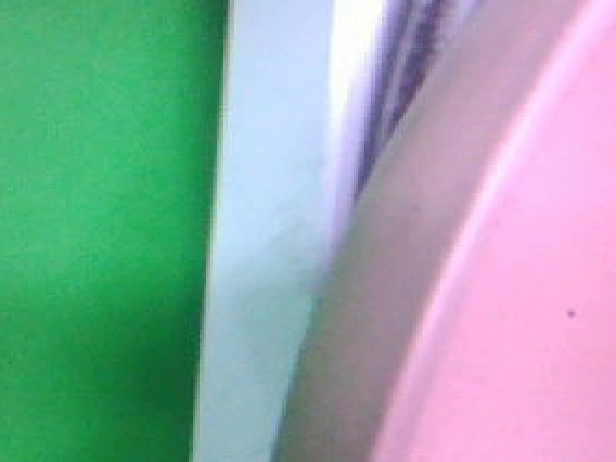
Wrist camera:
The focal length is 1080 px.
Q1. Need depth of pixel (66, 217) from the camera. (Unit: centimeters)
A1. 15.9 centimeters or so.

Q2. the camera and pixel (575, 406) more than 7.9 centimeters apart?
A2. Yes

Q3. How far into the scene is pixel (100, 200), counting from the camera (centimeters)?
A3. 16.2 centimeters from the camera.

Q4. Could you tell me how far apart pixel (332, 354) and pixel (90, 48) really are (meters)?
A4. I get 0.083 meters.

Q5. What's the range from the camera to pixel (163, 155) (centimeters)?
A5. Close to 16.8 centimeters.

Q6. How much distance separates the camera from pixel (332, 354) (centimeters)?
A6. About 9.6 centimeters from the camera.

